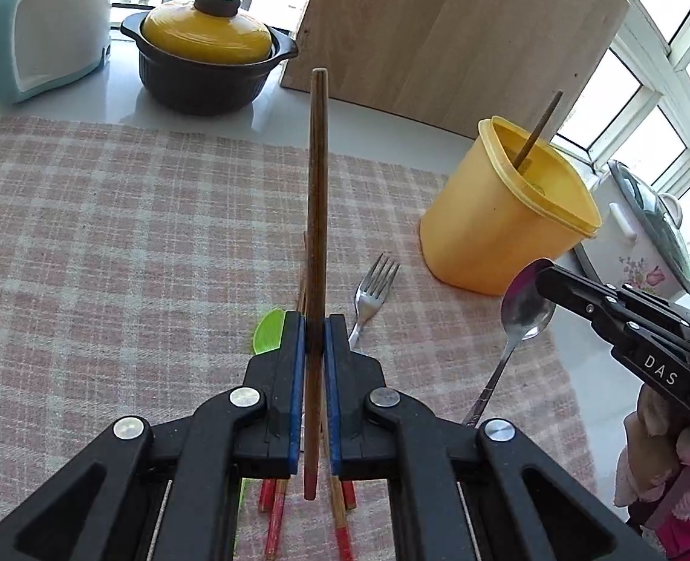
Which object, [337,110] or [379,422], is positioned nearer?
[379,422]

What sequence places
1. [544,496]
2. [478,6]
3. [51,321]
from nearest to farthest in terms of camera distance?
[544,496], [51,321], [478,6]

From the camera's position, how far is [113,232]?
24.5 centimetres

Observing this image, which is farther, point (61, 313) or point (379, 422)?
point (61, 313)

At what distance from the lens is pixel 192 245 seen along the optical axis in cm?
27.2

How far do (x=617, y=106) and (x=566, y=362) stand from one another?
850mm

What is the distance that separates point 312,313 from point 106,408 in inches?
6.67

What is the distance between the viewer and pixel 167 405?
20.9 cm

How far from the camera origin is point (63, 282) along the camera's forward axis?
20.9 cm

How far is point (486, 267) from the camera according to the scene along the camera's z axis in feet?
1.111

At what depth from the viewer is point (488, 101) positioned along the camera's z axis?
0.536 m

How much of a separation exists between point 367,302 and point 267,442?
245 millimetres

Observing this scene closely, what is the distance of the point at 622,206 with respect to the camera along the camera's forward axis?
430 mm

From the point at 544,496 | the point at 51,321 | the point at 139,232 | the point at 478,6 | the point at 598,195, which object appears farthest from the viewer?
the point at 598,195

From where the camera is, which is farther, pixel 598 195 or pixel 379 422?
pixel 598 195

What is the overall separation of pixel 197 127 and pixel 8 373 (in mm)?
295

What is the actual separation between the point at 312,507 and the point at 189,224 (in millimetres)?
232

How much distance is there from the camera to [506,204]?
272 millimetres

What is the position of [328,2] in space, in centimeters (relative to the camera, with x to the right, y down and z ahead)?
(-1.3, -33.0, 35.6)

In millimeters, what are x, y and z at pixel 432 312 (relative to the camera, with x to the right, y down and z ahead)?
(81, 31, 343)

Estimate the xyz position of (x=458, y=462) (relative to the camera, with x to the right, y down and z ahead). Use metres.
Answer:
(0.025, 0.040, 0.072)

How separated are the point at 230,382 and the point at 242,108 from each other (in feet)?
1.017

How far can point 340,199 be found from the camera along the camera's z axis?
0.368 m
